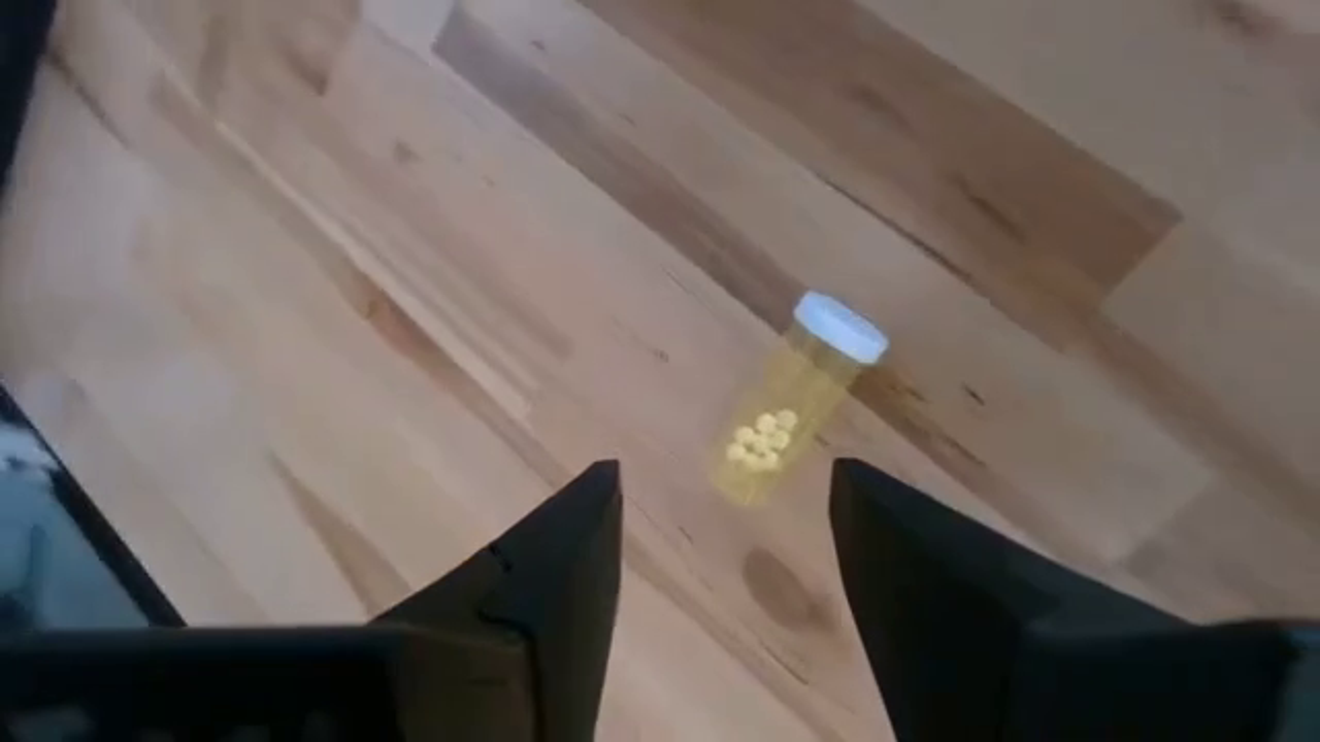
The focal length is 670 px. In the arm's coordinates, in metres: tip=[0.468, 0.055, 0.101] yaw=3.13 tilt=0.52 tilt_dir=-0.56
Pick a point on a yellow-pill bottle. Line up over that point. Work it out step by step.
Yellow-pill bottle: at (832, 343)
Spot straight below the gripper: (858, 404)
Offset right in the picture ~ -0.005 m
Offset up in the picture ~ 0.019 m
Picture right, in the arm's axes = (cos(yaw), sin(yaw)) = (cos(3.13), sin(3.13)) = (-1.000, 0.012)
Picture up, in the arm's axes = (-sin(yaw), cos(yaw)) = (-0.012, -1.000)
Move = offset right * picture right + offset up * picture up = -0.005 * (-1.000, 0.012) + 0.019 * (-0.012, -1.000) = (0.005, -0.019) m
Target = tip + move = (0.468, 0.055) + (0.005, -0.019) = (0.473, 0.036) m
Length of the move = sqrt(0.005**2 + (-0.019)**2) = 0.01965 m
Lined up before moving (within 0.02 m)? 0.01965 < 0.02, so yes
